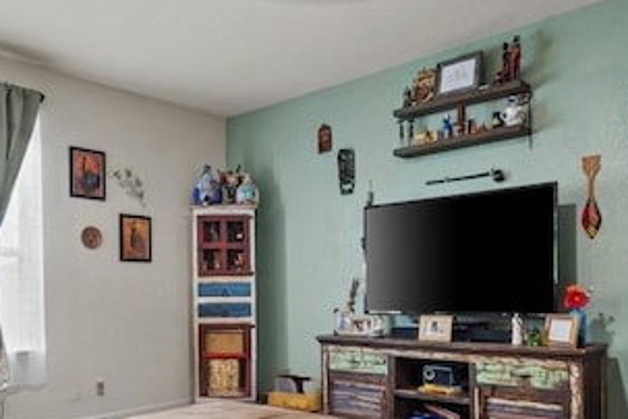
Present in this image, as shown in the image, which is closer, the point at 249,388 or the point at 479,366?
the point at 479,366

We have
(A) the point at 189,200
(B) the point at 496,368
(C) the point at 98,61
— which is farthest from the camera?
(A) the point at 189,200

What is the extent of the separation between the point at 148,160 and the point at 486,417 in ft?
10.1

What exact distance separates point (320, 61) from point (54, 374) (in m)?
2.79

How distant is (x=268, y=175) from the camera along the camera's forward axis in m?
5.12

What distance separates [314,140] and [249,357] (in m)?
1.78

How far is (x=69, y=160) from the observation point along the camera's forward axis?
421 cm

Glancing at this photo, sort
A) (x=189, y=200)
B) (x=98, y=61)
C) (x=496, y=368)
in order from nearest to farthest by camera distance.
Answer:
(x=496, y=368) < (x=98, y=61) < (x=189, y=200)

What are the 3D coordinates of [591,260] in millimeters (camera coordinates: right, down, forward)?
(1559, 308, 3544)

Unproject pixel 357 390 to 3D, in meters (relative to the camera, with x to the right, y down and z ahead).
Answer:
(0.28, 1.21, 3.93)

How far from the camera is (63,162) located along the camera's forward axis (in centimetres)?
418

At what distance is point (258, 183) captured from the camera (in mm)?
5196

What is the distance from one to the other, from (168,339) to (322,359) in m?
1.35

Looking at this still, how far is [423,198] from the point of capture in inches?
165

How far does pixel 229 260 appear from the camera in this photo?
4.88 meters

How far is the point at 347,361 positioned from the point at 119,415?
1771 millimetres

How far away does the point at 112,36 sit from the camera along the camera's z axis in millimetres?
3727

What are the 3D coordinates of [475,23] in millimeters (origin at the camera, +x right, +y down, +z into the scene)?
(926, -1051, 3796)

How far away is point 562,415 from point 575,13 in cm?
224

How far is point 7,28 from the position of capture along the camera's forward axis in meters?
3.57

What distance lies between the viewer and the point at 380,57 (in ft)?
14.0

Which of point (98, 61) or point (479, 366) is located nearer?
point (479, 366)

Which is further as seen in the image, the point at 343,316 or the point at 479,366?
the point at 343,316
